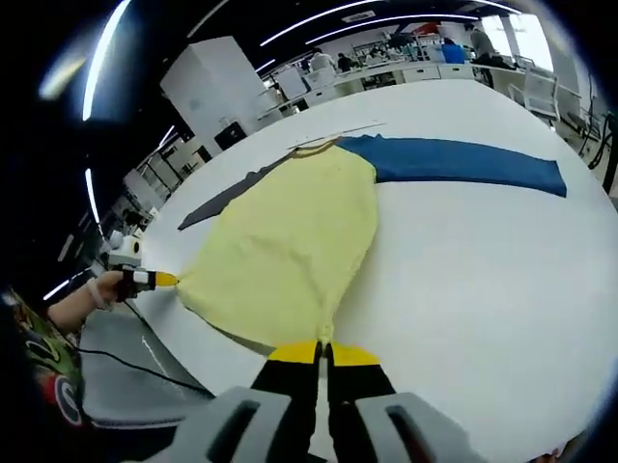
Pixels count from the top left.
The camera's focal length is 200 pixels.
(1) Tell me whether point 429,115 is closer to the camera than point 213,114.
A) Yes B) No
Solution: A
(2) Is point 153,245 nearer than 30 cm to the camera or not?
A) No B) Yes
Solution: A
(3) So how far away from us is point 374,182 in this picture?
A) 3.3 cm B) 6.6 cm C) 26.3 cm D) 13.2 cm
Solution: C
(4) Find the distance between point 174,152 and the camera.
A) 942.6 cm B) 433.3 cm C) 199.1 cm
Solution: B
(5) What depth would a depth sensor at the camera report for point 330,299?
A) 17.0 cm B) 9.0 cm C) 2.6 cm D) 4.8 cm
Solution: A
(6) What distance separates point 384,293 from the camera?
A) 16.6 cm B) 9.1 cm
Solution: A
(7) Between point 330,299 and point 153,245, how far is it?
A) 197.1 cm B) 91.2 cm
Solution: B
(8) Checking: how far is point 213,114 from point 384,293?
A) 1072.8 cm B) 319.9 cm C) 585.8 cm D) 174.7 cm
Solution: B
